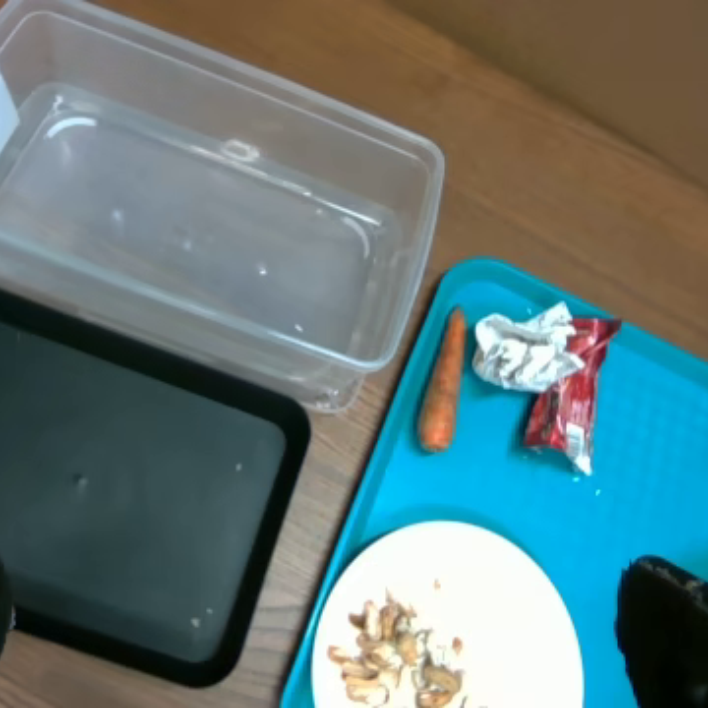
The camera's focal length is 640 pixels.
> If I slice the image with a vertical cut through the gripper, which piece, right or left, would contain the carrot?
right
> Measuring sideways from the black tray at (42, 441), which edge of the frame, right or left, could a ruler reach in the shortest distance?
left
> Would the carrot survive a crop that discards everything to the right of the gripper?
no
